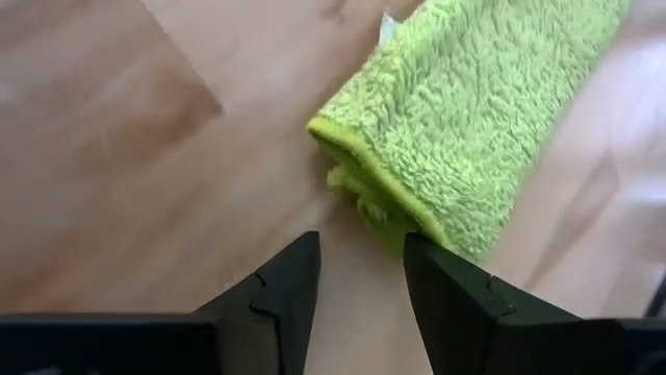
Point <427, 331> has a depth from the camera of 0.08 meters.
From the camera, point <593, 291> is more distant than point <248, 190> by 0.08 meters.
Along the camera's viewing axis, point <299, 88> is 0.10 meters out.
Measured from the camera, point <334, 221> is 0.11 meters away.
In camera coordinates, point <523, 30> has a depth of 0.13 meters.
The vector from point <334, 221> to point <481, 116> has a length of 0.07 meters.
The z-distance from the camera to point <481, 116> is 0.12 meters.
